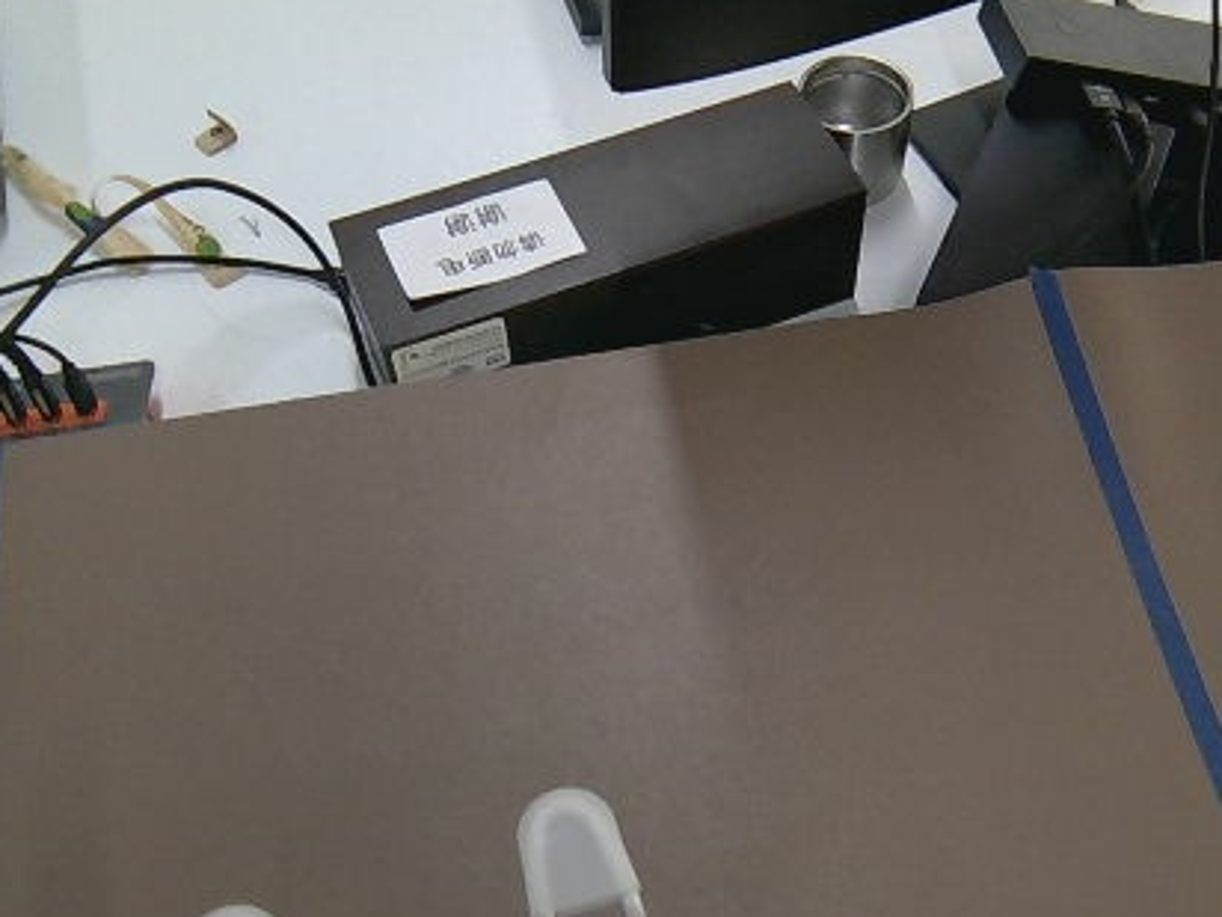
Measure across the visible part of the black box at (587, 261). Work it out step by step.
True size ≈ 22.5 cm
Edge pixels: (365, 329), (856, 180)
Size in the image = √((856 − 365)² + (329 − 180)²) = 513 px
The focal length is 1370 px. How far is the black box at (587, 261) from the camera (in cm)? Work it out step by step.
Distance = focal length × true size / size in the image = 1370 × 22.5 / 513 = 60.1 cm
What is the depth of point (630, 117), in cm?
73.1
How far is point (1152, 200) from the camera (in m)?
0.640
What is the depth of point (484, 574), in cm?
47.2
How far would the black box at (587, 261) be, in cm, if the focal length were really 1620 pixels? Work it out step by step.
Distance = focal length × true size / size in the image = 1620 × 22.5 / 513 = 71.1 cm
